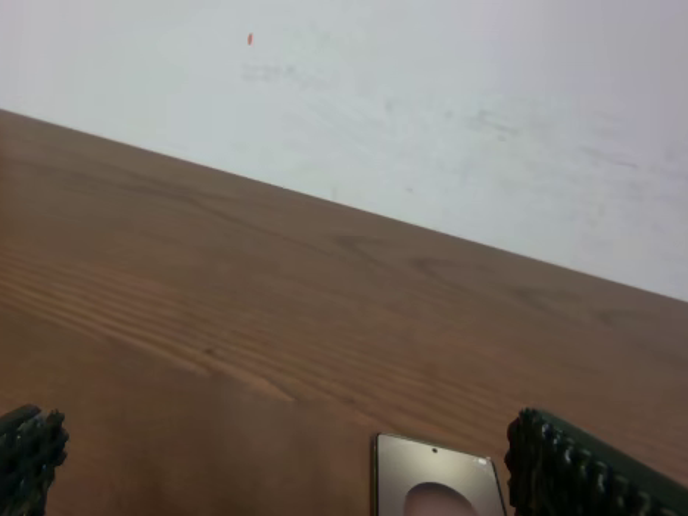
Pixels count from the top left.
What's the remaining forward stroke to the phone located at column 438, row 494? 12.3 centimeters
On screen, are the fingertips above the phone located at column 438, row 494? Yes
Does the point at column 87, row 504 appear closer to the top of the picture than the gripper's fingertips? No
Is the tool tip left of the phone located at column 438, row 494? Yes
